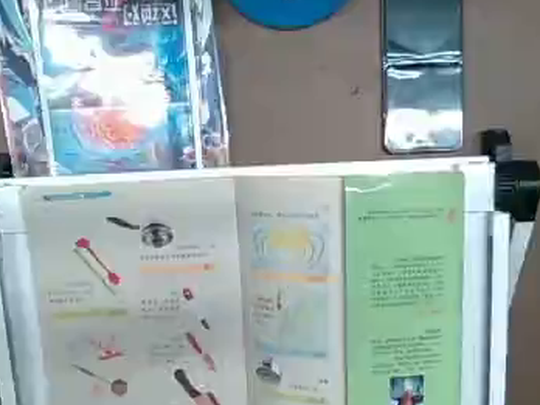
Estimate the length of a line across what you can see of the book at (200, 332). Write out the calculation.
Physical size ≈ 32.9 cm
Endpoints: (39, 334), (459, 330)
Size in pixels = sqrt((459 - 39)^2 + (334 - 330)^2) = 420 px
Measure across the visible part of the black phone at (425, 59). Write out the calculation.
Physical size ≈ 7.6 cm
Endpoints: (381, 60), (463, 59)
Size in pixels = sqrt((463 - 381)^2 + (60 - 59)^2) = 82 px
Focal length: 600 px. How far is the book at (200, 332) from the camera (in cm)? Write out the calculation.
Distance from the camera = focal length * physical size / size in pixels = 600 * 32.9 / 420 = 47.0 cm
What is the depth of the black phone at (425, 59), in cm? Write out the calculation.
Distance from the camera = focal length * physical size / size in pixels = 600 * 7.6 / 82 = 55.6 cm
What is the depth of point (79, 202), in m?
0.462
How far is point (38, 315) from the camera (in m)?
0.482
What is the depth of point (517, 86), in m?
0.565
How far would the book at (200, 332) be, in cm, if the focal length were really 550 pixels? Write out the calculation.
Distance from the camera = focal length * physical size / size in pixels = 550 * 32.9 / 420 = 43.1 cm
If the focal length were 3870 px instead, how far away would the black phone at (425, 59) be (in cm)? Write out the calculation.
Distance from the camera = focal length * physical size / size in pixels = 3870 * 7.6 / 82 = 358.7 cm
